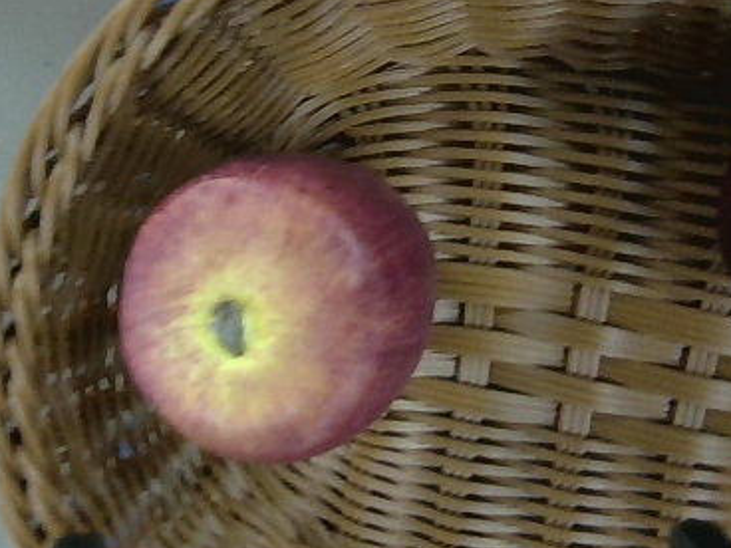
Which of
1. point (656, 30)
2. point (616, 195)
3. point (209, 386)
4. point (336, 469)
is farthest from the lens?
point (336, 469)

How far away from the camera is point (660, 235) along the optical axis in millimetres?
258

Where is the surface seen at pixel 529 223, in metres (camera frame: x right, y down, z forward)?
(0.045, -0.014, 0.259)

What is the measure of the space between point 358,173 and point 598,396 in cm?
10.0

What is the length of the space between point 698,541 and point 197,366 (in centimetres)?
11.0

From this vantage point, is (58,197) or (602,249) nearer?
(58,197)

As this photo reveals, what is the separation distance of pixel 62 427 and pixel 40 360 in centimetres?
2.1

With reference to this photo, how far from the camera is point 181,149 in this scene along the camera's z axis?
234 mm

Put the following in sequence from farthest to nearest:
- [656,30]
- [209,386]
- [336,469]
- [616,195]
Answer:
[336,469]
[616,195]
[656,30]
[209,386]

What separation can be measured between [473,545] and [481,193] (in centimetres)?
10.4

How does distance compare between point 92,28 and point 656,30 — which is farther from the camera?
point 92,28

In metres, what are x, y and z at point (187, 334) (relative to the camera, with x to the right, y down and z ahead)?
(-0.040, 0.014, 0.206)

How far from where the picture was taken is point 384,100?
25.4 cm

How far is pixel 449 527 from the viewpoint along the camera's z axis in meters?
0.278

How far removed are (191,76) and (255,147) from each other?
1.48 inches

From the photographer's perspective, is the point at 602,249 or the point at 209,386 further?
the point at 602,249

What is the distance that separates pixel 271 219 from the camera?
0.664 ft

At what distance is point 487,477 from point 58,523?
120 millimetres

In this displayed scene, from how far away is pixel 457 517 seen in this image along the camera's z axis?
277mm

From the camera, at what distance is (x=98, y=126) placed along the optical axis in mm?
206

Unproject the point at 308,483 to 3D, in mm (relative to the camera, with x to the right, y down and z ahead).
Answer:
(-17, 62, 279)

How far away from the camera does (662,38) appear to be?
239mm

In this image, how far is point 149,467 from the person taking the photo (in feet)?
0.851
